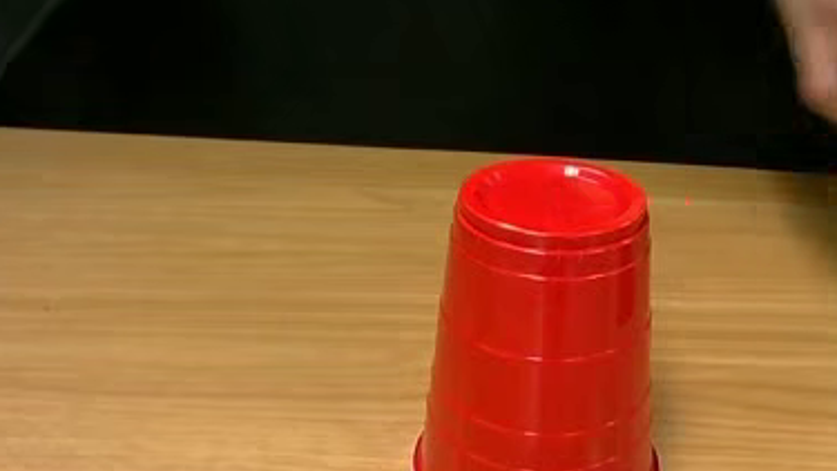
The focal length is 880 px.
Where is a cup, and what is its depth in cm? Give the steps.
Position in the image: (534, 458)
Edges: (436, 356), (648, 356)
Span in pixels = 648 − 436 = 212 px
Physical span ≈ 7.1 cm
Distance from the camera = focal length × physical span ÷ span in pixels = 880 × 7.1 ÷ 212 = 29.5 cm
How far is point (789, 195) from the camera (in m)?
0.582
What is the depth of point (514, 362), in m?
0.272
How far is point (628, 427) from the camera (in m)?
0.296
